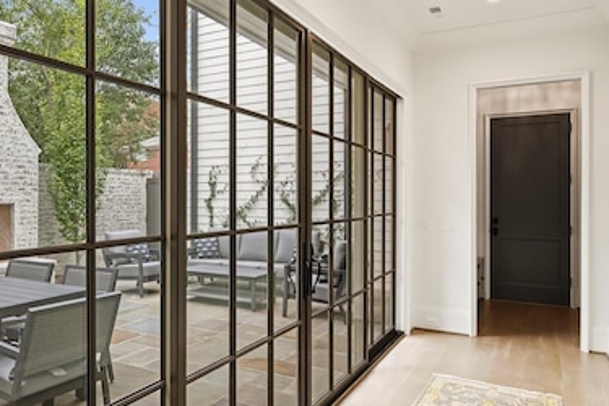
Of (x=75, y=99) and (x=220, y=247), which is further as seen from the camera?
(x=220, y=247)

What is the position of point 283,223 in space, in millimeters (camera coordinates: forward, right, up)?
(2615, -110, -99)

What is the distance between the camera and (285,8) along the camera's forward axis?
2.55 metres

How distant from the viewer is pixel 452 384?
11.9 ft

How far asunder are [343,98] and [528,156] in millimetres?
3883

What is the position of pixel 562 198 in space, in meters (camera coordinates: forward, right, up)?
(6.46, 2.89, 0.05)

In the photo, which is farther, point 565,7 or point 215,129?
point 565,7

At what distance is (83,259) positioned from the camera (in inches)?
58.2

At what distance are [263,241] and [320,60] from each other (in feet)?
4.04

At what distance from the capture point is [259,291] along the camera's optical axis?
2422mm

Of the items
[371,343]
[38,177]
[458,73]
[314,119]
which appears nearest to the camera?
[38,177]

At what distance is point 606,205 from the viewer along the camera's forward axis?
456cm

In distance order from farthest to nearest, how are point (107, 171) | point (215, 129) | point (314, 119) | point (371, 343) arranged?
1. point (371, 343)
2. point (314, 119)
3. point (215, 129)
4. point (107, 171)

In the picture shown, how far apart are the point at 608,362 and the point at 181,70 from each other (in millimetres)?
3967

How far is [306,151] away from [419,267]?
2.70 metres

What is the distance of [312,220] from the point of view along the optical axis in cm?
295

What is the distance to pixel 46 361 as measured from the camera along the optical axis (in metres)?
1.38

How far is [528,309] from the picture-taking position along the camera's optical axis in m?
6.25

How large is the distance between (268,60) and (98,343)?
4.89 ft

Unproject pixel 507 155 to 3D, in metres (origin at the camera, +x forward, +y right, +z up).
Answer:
(6.69, 2.38, 0.57)

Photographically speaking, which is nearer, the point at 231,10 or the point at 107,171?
the point at 107,171

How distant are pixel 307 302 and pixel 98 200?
1545 mm

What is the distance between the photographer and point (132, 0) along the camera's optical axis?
1.66 meters
